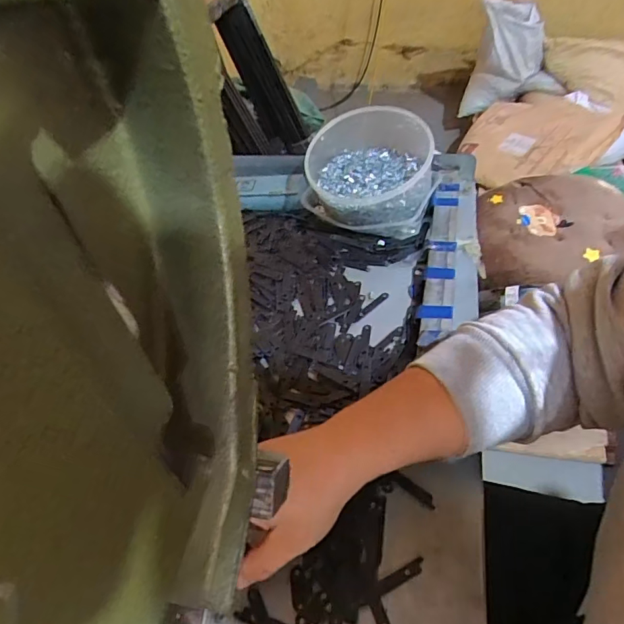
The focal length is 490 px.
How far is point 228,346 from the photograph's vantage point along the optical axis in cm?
16.9

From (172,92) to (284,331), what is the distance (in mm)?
373

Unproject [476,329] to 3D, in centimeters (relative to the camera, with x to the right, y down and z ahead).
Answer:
(12.2, 1.3, 36.4)

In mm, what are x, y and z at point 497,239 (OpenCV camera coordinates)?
(385, -151, 1018)

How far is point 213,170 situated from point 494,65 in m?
2.21

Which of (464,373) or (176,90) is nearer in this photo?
(176,90)

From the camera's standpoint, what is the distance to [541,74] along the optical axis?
1.99 m

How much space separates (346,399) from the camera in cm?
43.5

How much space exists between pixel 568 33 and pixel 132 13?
94.83 inches

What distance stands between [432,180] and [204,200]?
1.673ft

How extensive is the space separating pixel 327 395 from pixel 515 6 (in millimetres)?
2126

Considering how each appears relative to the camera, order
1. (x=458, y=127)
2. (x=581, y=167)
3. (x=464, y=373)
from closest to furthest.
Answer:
(x=464, y=373) < (x=581, y=167) < (x=458, y=127)

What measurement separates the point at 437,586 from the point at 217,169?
0.32 metres

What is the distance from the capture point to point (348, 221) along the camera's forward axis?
1.907 feet

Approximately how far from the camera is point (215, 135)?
14.3 cm

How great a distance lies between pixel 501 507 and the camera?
0.55 meters

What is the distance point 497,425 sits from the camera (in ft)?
1.12

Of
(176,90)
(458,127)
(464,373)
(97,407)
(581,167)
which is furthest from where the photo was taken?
(458,127)

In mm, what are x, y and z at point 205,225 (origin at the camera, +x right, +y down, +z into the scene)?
(-34, -28, 157)

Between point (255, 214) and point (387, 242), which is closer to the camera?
point (387, 242)

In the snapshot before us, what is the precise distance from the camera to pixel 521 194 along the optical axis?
3.511 ft

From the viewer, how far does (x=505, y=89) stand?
2.07 meters

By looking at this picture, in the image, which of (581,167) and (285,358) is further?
(581,167)
